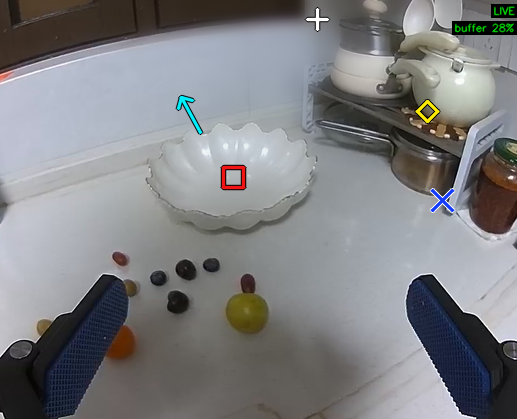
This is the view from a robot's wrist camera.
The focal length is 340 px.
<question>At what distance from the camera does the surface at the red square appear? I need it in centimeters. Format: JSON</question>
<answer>{"answer_cm": 62.8}</answer>
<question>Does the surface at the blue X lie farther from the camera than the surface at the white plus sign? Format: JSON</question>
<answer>{"answer": false}</answer>
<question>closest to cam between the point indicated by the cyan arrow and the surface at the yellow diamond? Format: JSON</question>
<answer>{"answer": "surface at the yellow diamond"}</answer>
